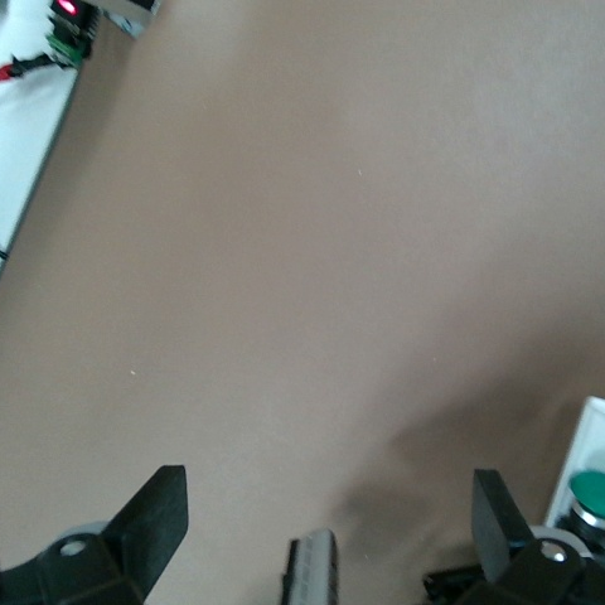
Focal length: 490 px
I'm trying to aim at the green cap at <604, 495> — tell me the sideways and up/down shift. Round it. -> Right: 16 cm; down: 8 cm
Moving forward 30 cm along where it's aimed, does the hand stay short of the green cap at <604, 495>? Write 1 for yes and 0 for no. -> 0
